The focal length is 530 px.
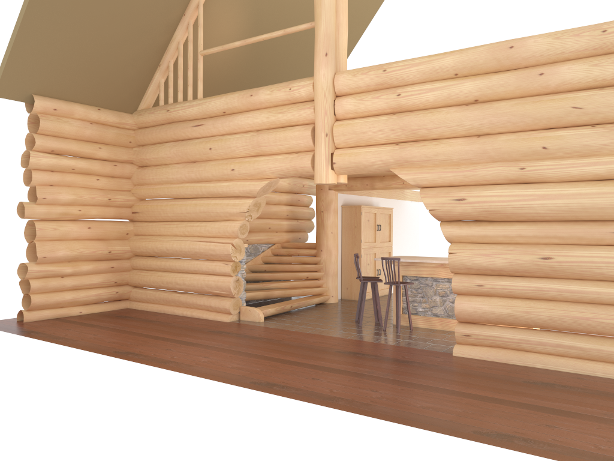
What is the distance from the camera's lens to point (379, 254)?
14.2 m

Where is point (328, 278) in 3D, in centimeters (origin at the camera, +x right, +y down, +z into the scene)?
(54, 118, 1301)

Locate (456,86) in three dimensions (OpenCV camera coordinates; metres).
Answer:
(2.20, -2.13, 7.85)

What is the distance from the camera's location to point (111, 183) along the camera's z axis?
1168 centimetres

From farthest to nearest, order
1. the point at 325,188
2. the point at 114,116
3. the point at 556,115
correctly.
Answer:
the point at 325,188, the point at 114,116, the point at 556,115

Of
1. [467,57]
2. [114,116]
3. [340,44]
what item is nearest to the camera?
[467,57]

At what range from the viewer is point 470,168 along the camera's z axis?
25.2 ft

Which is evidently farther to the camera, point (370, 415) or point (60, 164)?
point (60, 164)

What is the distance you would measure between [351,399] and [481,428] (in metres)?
1.40

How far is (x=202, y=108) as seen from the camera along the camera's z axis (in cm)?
1081

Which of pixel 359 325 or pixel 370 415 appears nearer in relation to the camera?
pixel 370 415

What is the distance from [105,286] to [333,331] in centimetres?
538

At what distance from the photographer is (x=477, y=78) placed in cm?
769

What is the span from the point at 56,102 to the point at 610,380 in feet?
34.5

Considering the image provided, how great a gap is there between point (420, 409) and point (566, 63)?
16.1ft

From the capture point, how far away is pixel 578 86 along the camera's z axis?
698 cm

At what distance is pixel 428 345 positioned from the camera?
8369mm

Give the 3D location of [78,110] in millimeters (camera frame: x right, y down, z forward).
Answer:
(-4685, -2456, 10919)

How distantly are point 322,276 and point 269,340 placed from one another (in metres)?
4.51

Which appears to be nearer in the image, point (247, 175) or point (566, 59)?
point (566, 59)

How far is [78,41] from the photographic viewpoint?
1012 cm

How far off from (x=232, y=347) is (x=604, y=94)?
6.18m

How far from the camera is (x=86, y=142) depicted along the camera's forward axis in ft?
36.5
